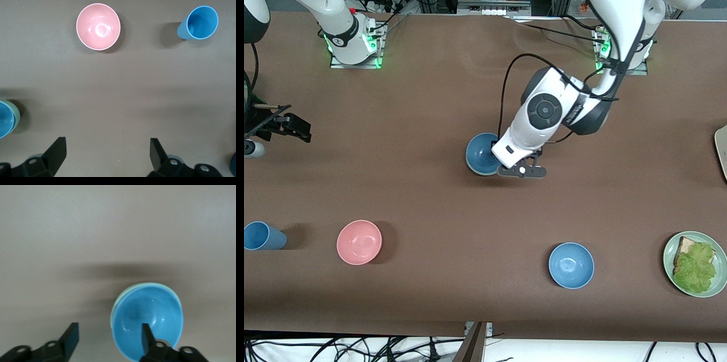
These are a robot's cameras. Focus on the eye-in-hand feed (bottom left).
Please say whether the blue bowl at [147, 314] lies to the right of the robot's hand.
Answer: Yep
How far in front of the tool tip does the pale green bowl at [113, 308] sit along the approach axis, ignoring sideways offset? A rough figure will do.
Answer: 9 centimeters
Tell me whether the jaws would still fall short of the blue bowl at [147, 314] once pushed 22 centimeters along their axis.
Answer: Nope
